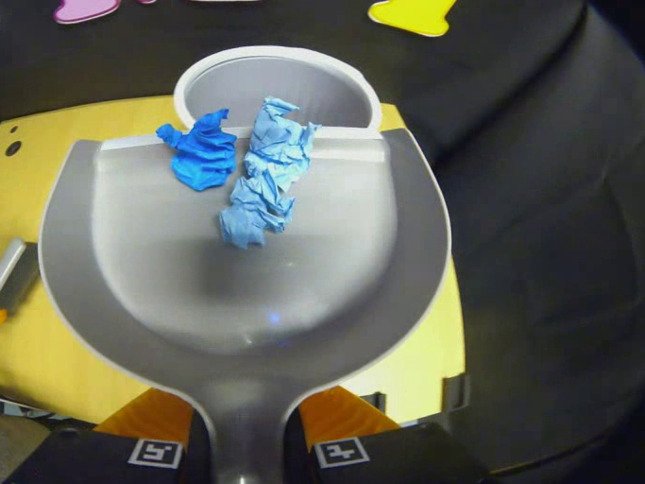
(1) Looking from the camera, how much further away is pixel <14, 234> than the dustpan at pixel <244, 264>? (in inches) Just the number.
Solution: 8.0
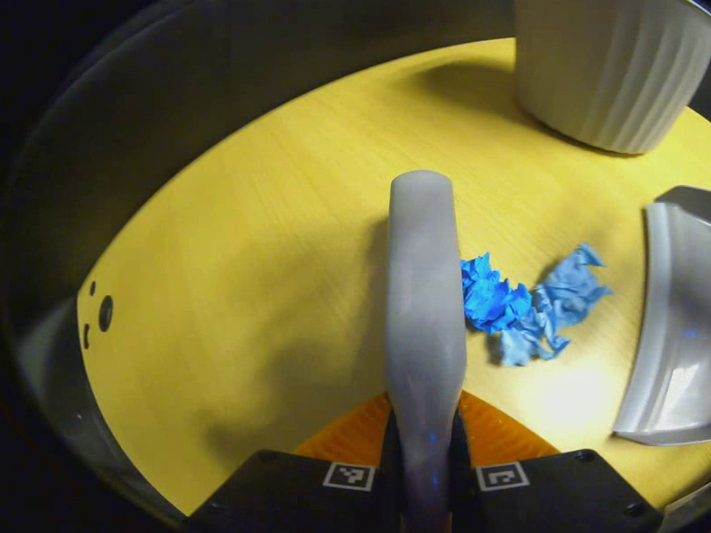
(2) Looking from the camera, how much further away is pixel <371, 84> than pixel <493, 207>? (in inches) Just the number.
Solution: 4.6
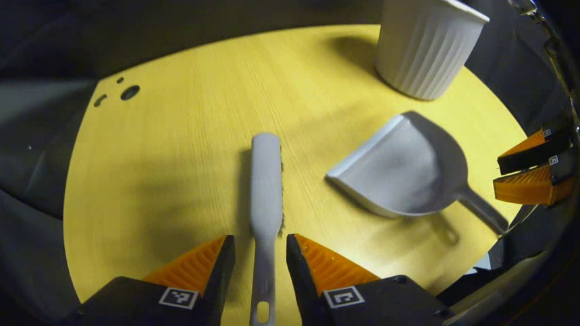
(3) Looking from the camera, how much further away is the trash at pixel <132, 92> than the desktop at pixel <152, 178>? (in inches) Just the number.
Solution: 3.6
